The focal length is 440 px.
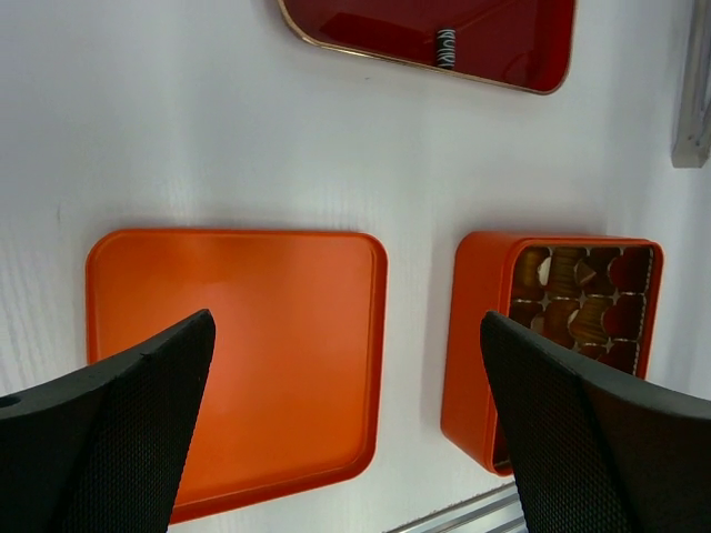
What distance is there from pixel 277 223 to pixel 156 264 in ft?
0.250

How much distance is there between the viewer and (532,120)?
14.21 inches

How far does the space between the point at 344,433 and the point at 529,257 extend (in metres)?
0.197

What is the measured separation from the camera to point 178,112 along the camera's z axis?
24.6cm

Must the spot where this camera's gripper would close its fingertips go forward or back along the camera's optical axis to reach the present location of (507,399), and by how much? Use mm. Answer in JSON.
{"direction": "back", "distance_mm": 23}

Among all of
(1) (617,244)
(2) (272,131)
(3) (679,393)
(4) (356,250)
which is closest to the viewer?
(3) (679,393)

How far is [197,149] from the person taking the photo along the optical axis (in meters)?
0.253

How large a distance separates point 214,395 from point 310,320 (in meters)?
0.078

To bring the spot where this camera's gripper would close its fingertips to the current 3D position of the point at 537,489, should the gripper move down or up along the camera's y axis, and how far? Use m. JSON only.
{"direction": "down", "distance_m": 0.036}

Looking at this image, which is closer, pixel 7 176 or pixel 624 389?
pixel 624 389

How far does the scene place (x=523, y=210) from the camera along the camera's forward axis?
1.223 ft

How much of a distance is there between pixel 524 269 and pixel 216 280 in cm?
23.4

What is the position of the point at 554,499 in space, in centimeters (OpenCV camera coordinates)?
(4.5, 5.2, 9.7)

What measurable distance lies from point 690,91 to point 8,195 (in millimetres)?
588

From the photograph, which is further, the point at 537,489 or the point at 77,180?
the point at 77,180

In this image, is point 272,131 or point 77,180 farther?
point 272,131

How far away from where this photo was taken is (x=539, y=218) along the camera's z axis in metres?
0.382

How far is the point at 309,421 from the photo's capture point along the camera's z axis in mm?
313

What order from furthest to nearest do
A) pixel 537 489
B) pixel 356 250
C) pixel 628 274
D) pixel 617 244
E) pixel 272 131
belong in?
1. pixel 628 274
2. pixel 617 244
3. pixel 356 250
4. pixel 272 131
5. pixel 537 489

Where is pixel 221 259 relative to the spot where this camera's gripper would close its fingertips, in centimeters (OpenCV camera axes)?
(-8.0, -2.4, 11.9)

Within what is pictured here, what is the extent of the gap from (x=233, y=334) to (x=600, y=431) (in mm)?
235

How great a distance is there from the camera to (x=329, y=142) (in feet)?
0.944

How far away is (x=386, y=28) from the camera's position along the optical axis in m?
0.290

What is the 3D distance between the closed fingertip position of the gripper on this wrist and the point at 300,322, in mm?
154

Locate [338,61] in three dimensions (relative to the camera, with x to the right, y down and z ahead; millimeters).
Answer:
(-12, -134, 281)

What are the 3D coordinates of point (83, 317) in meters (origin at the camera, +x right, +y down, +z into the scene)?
(-0.152, 0.027, 0.241)

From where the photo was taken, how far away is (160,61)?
0.238 meters
